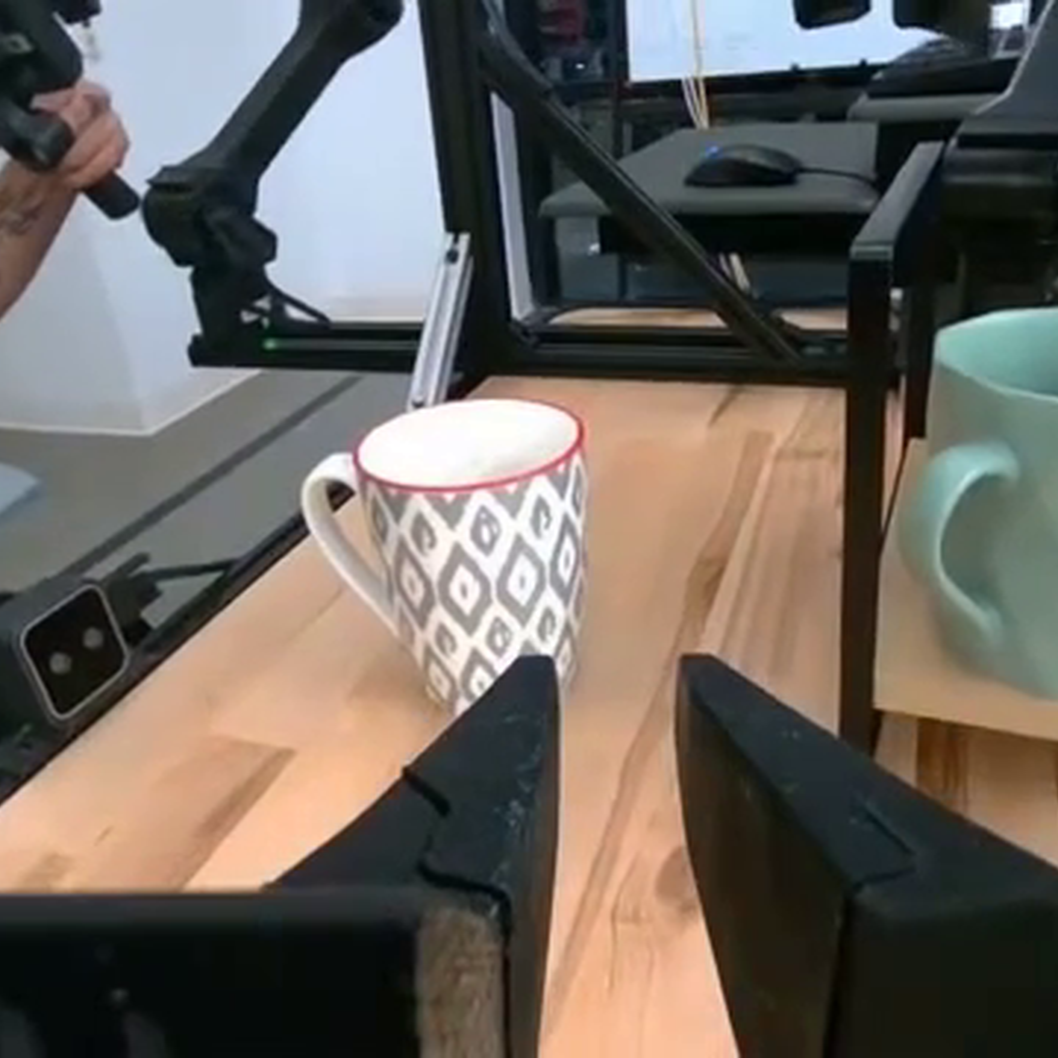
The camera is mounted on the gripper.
[INFO] the patterned mug located at (471,545) observed depth: 12.8 inches
[INFO] the patterned mug located at (471,545)_width: 4.1 inches
